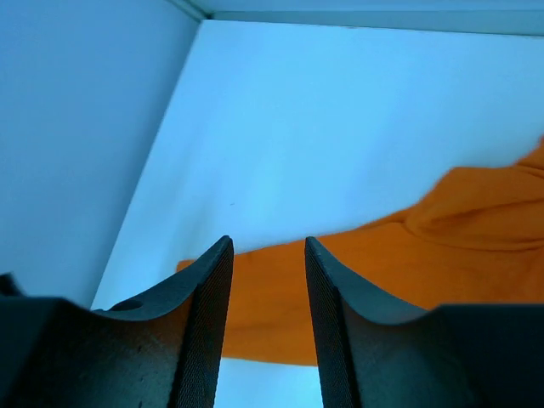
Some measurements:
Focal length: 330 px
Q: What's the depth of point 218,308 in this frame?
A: Looks like 10.7 cm.
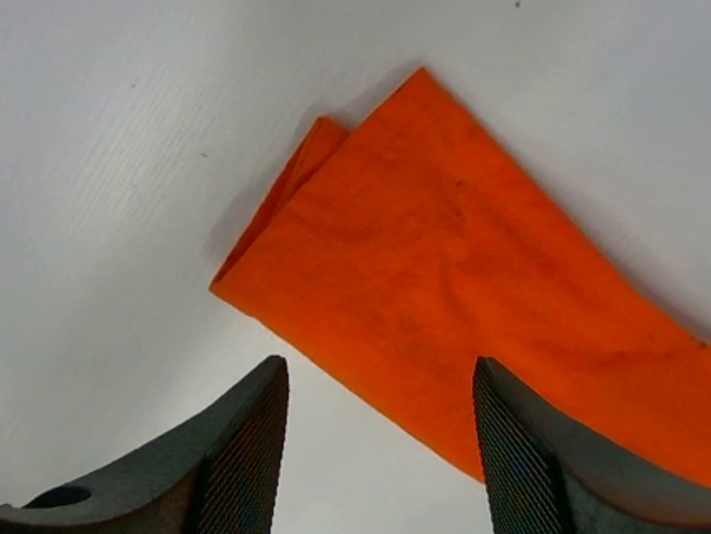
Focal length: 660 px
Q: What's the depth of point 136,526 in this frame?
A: Looks like 6.1 cm.
